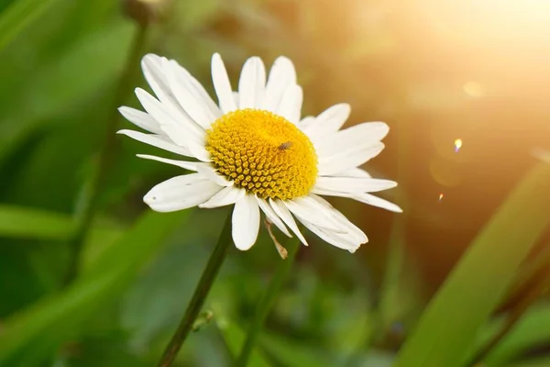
Q1. Which is nearest the camera out of the pollen disc florets located at (x=263, y=153) and the green stem located at (x=104, y=158)?
(1) the pollen disc florets
(2) the green stem
A1. 1

Q2. need width of the green stem located at (x=104, y=158)
A2. 0.3 centimetres

Q3. What is the length of the pollen disc florets located at (x=263, y=153) at its widest or tallest, whichever is longer?
A3. 1.9 centimetres

Q4. Report the point-to-point distance between the pollen disc florets located at (x=263, y=153) and the drooping petal located at (x=352, y=184).
(1) 1.7 centimetres
(2) 3.1 centimetres
A4. 1

